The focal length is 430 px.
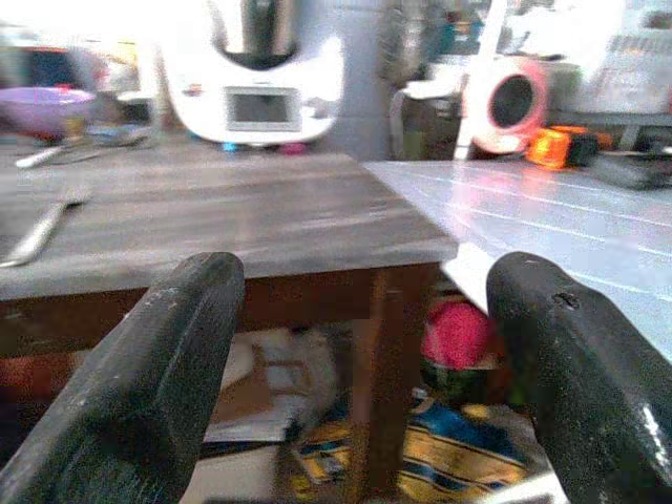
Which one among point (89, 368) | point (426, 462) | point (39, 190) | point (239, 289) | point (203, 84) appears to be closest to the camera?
point (89, 368)

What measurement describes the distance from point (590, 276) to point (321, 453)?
70.2 cm

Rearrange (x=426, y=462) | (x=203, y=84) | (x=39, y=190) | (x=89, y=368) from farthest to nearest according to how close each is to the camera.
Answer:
1. (x=426, y=462)
2. (x=203, y=84)
3. (x=39, y=190)
4. (x=89, y=368)

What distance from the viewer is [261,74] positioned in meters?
0.72

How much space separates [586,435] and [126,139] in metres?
0.78

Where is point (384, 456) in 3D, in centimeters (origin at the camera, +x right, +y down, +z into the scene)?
(5.9, 26.6, 55.7)

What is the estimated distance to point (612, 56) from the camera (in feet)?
2.41

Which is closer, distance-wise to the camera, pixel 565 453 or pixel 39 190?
pixel 565 453

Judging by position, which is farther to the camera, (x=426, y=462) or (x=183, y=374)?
(x=426, y=462)

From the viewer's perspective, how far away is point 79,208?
1.419 ft

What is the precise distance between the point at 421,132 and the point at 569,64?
30.2 centimetres

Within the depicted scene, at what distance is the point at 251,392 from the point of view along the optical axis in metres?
0.83

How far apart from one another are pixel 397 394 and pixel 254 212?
10.58 inches

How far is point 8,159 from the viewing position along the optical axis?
0.59 metres

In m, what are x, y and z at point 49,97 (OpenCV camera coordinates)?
(-0.529, -0.285, 0.768)

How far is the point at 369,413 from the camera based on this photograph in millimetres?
509

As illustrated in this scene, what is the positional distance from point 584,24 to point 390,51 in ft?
1.20

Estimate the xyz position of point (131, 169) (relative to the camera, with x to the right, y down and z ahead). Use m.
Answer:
(-0.281, -0.113, 0.572)

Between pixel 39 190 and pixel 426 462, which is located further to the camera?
pixel 426 462

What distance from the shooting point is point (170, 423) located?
63mm

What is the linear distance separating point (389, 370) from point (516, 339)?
412 millimetres

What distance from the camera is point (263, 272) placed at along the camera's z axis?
0.35 meters

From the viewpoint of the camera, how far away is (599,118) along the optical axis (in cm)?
79.0
